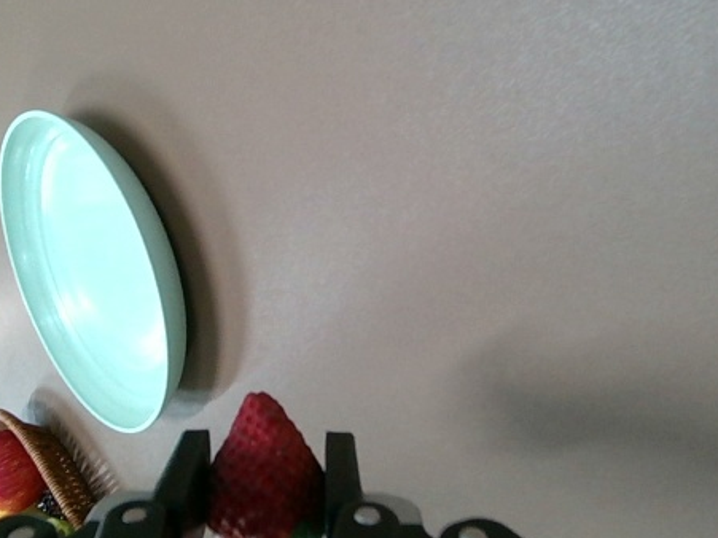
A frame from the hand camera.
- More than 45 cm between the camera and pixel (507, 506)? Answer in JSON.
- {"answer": false}
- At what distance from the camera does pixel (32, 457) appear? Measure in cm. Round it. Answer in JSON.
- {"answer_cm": 50}
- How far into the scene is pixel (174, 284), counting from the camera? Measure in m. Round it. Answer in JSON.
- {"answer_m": 0.30}
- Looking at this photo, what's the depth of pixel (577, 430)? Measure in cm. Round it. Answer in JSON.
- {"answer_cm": 19}
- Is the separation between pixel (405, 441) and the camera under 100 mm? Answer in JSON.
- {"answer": false}
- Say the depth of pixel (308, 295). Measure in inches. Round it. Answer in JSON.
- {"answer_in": 10}
